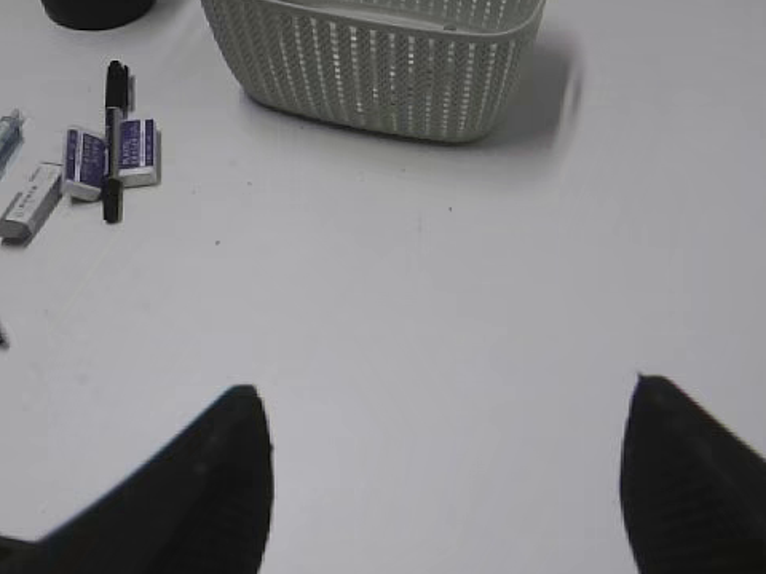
Straight-line range from the fingertips to the basket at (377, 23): 13 inches.
